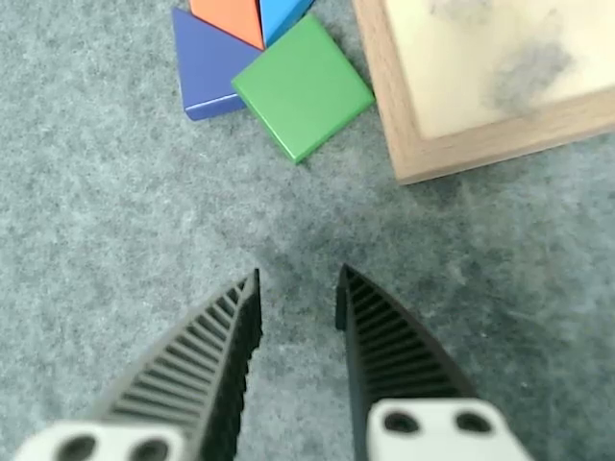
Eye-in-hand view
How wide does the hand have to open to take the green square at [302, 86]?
3.4 centimeters
